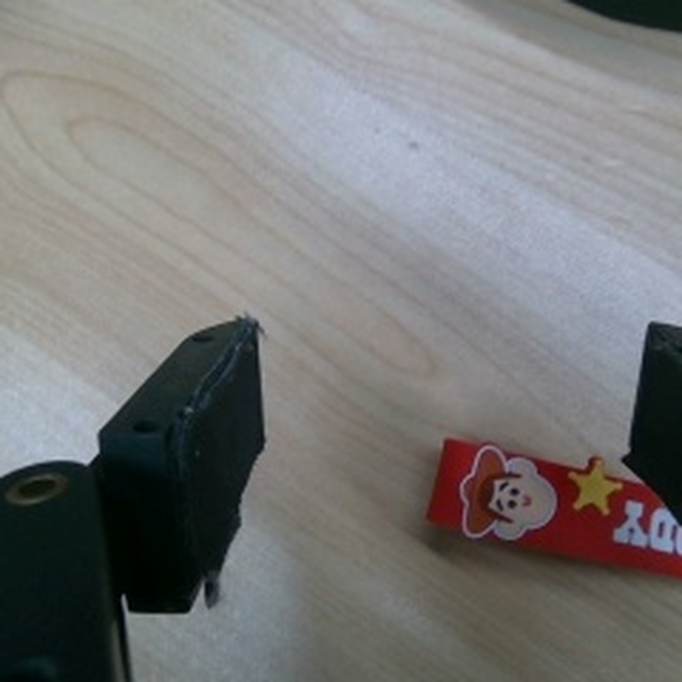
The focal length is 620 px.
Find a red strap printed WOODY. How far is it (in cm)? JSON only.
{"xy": [583, 515], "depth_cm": 11.5}
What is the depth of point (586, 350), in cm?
13.4
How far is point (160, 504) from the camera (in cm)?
6.8
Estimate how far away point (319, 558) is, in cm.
12.6
